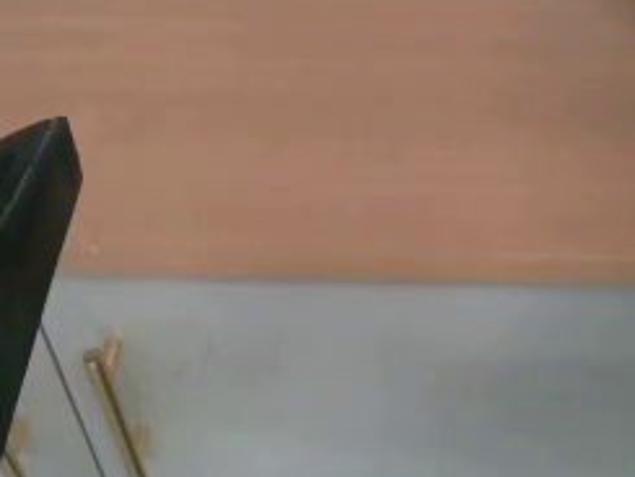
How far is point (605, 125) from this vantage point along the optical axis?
0.467 m

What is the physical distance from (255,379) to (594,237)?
208mm

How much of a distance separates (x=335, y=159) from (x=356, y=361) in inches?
4.45

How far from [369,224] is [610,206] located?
0.123m

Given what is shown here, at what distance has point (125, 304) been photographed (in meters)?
0.434

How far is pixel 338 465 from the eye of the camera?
59.2cm

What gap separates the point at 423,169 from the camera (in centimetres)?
44.7

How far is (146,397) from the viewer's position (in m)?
0.519

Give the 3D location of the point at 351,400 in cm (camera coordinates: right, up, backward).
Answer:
(2.1, -9.6, -51.5)

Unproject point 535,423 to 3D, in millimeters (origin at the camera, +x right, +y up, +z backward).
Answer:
(138, -116, -539)

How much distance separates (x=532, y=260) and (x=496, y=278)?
2.0 centimetres

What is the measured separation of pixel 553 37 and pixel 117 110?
27.4cm

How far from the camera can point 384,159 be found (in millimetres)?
452

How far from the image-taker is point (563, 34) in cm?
53.0

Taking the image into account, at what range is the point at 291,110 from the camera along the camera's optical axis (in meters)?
0.480

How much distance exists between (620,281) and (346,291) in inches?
5.14

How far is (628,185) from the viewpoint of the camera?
435 millimetres

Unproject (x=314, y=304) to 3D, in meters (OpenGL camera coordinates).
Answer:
(-0.001, -0.032, -0.423)
